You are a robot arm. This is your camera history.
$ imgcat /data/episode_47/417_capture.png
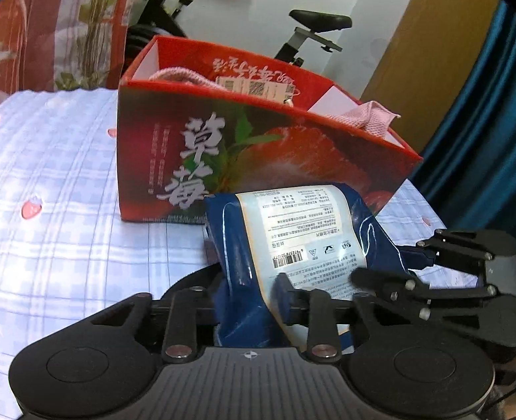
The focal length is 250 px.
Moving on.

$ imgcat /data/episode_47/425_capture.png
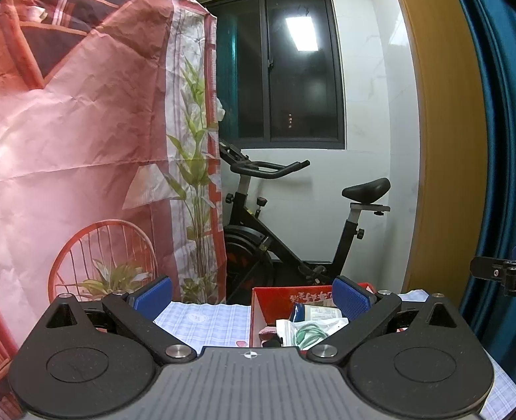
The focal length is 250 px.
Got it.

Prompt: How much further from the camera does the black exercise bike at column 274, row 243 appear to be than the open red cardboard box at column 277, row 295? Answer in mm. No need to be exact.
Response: 706 mm

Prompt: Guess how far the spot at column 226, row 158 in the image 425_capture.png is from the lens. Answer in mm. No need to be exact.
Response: 1174 mm

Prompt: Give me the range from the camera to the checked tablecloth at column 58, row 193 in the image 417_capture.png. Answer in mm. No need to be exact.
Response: 191 mm

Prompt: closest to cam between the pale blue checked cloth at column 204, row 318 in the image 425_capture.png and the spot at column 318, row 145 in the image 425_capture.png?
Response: the pale blue checked cloth at column 204, row 318 in the image 425_capture.png

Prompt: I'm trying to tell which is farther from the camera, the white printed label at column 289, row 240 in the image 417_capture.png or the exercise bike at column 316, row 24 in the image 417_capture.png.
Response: the exercise bike

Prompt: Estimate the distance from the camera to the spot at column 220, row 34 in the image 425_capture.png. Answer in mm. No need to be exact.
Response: 1575 mm

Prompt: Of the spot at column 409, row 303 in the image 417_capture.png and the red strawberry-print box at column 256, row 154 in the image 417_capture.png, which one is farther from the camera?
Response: the red strawberry-print box at column 256, row 154 in the image 417_capture.png

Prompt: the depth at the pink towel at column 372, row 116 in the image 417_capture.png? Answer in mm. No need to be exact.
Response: 303 mm

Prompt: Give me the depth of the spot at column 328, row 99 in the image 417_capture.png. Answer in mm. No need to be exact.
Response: 384 mm

